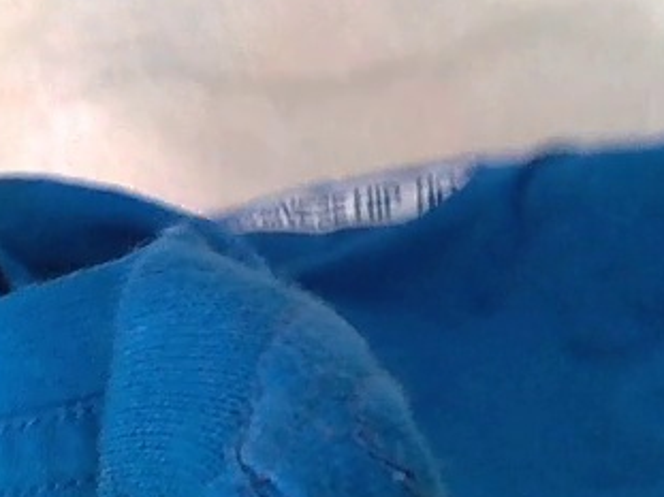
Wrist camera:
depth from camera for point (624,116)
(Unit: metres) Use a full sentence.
In camera coordinates, point (624,116) has a depth of 0.277 metres.
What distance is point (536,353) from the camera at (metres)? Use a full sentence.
The camera is separated from point (536,353) by 0.234 metres.
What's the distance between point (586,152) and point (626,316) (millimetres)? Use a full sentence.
The 3D distance between point (586,152) and point (626,316) comes to 48 millimetres.
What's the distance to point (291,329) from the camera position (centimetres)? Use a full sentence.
The estimated depth of point (291,329) from the camera is 6.3 centimetres.
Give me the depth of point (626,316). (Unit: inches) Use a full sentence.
The distance from the camera to point (626,316) is 8.9 inches.
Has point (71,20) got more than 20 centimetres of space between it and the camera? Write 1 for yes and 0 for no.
1
